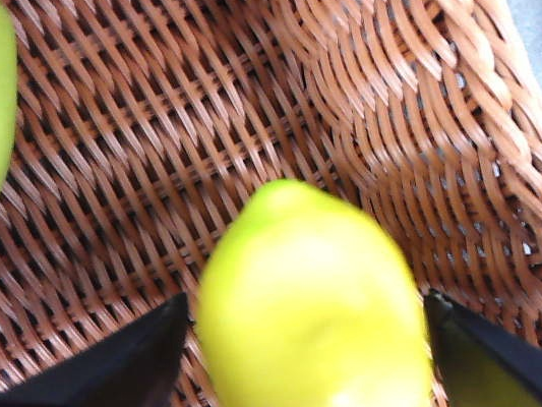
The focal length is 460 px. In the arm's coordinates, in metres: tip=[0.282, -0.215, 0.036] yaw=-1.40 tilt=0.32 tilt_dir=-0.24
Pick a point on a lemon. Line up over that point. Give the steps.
Lemon: at (314, 324)
Where the gripper would land: (307, 306)
Gap right in the image ≈ -0.003 m
Gap up in the image ≈ 0.006 m, ignoring height (the point only appears below the landing spot because of the viewpoint)
Image right, in the arm's axes = (cos(yaw), sin(yaw)) = (cos(-1.40), sin(-1.40)) = (0.170, -0.985)
Image up, in the arm's axes = (-sin(yaw), cos(yaw)) = (0.985, 0.170)
Move = gap right × image right + gap up × image up = -0.003 × (0.170, -0.985) + 0.006 × (0.985, 0.170) = (0.005, 0.004) m
Target = tip + move = (0.282, -0.215) + (0.005, 0.004) = (0.287, -0.211) m
Distance to move = √(0.005² + 0.004²) = 0.006 m
Lined up before moving (within 0.02 m)? 0.006 < 0.02, so yes
